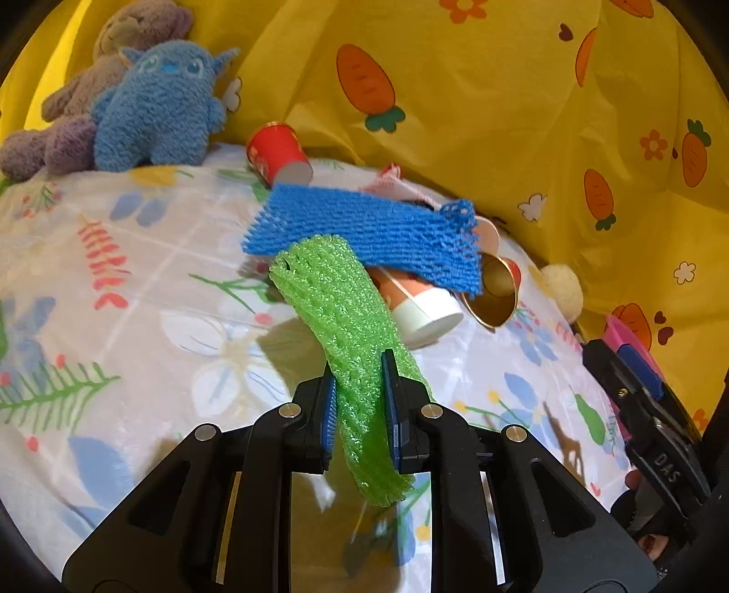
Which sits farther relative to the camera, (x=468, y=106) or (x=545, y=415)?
(x=468, y=106)

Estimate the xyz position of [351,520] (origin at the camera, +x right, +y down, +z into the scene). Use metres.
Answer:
(-0.005, 0.120, 0.109)

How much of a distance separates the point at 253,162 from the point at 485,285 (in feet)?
1.035

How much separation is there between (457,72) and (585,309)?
0.648 meters

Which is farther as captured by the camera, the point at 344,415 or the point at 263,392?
the point at 263,392

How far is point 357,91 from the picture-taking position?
1.189 feet

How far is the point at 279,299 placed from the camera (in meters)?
0.202

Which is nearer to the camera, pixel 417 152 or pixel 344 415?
pixel 344 415

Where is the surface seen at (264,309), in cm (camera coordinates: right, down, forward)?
(-6.9, 1.3, 18.9)

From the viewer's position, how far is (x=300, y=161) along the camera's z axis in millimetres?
287

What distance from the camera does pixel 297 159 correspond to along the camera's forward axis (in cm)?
28.5

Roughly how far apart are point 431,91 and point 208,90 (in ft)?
1.079

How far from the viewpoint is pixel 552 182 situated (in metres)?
0.383

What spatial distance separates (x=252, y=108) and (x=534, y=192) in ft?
1.512

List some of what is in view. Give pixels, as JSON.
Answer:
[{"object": "blue foam net", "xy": [373, 228]}, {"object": "green foam net", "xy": [346, 329]}]

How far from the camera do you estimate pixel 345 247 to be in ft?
0.466

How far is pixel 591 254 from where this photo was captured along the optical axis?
0.532 metres

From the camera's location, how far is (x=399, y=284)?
0.193 metres
